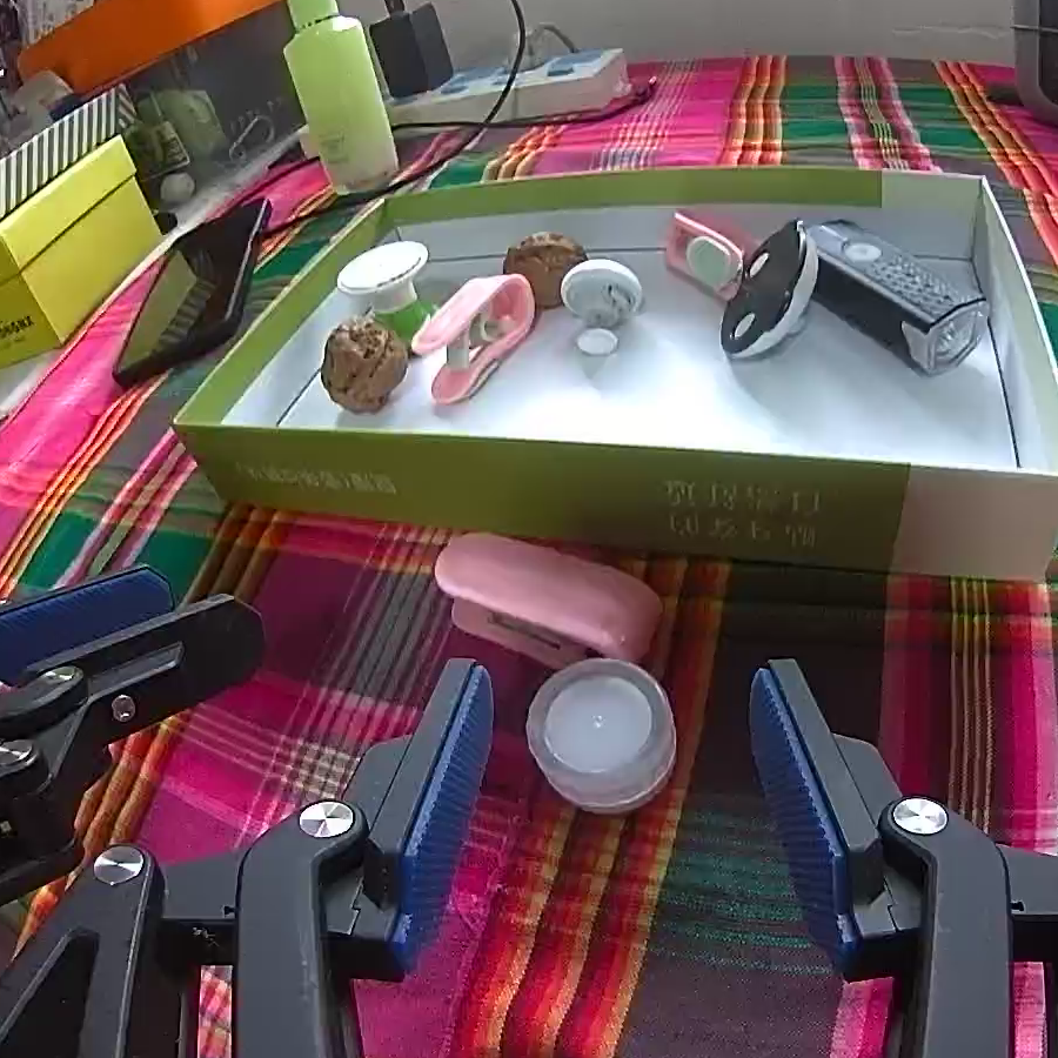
Operator: Which of the shallow green-walled cardboard box near (620, 487) and the white lid near (601, 732) is at the greater distance from the camera?
A) the white lid
B) the shallow green-walled cardboard box
Robot: B
Operator: 11 millimeters of clearance, enough for the white lid near (601, 732)?
A) Yes
B) No
Robot: B
Operator: Say the depth of the pink plastic stapler near (548, 607).
A) 74 millimeters
B) 143 millimeters
C) 38 millimeters
Robot: B
